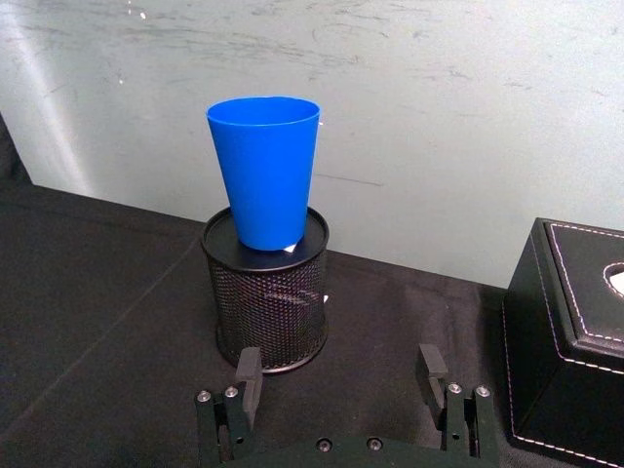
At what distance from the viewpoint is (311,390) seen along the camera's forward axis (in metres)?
0.264

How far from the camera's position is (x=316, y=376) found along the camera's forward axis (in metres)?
0.273

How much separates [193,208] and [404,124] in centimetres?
48.9

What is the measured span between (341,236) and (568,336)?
21.38 inches

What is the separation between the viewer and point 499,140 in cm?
53.1

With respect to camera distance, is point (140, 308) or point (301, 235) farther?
point (140, 308)

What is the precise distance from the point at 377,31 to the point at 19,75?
2.570 ft

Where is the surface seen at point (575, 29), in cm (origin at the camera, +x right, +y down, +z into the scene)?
(30.5, -23.6, 43.9)

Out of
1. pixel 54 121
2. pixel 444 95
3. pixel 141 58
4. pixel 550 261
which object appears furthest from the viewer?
pixel 54 121

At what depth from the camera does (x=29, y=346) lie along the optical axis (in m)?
0.292

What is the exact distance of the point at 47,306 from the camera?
0.328 m

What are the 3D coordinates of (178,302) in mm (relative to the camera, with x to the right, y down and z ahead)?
(-115, 60, 334)

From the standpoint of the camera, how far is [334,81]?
57.4 centimetres

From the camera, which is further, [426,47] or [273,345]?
[426,47]

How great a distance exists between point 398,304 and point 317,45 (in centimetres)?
40.7

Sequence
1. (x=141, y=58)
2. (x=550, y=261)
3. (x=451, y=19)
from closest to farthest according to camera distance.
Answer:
1. (x=550, y=261)
2. (x=451, y=19)
3. (x=141, y=58)

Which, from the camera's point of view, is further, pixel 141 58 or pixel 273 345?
pixel 141 58

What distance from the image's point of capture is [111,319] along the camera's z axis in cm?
31.7

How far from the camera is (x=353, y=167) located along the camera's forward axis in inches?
25.06

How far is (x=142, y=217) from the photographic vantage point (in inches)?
17.72

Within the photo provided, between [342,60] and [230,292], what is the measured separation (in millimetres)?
438

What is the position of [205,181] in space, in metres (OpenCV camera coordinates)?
(-0.216, -0.107, 0.781)

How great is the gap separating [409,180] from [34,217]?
0.514 m
